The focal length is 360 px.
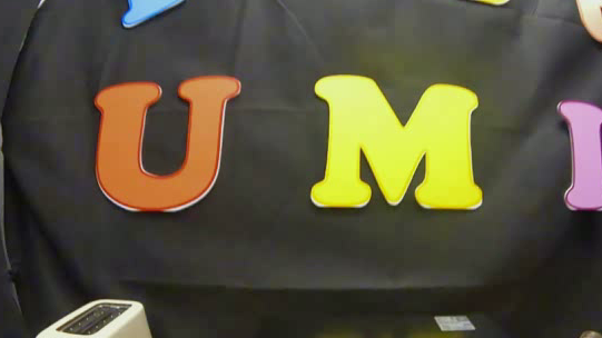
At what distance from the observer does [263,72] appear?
27.12 inches

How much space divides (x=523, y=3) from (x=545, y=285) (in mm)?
775

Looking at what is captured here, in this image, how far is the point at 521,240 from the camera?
614 mm

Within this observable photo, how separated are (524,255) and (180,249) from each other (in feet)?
2.293

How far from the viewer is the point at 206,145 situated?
0.671 metres

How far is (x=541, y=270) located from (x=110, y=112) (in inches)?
39.21

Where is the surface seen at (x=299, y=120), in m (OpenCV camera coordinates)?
(-0.004, -0.105, 0.674)

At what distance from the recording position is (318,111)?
0.675m

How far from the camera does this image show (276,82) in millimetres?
686

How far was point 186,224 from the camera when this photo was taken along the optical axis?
0.651m

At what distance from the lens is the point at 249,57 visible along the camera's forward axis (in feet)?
2.273

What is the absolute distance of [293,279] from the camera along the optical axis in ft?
2.062

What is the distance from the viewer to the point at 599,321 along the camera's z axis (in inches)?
22.73

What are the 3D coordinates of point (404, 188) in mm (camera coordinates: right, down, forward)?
(194, 39, 650)

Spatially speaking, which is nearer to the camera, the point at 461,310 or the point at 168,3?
the point at 461,310

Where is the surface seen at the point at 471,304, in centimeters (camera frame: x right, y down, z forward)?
(34.0, 30.0, 60.3)

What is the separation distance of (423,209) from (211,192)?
402mm

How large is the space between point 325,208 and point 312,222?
1.54 inches

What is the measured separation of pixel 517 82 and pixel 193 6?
2.412 feet
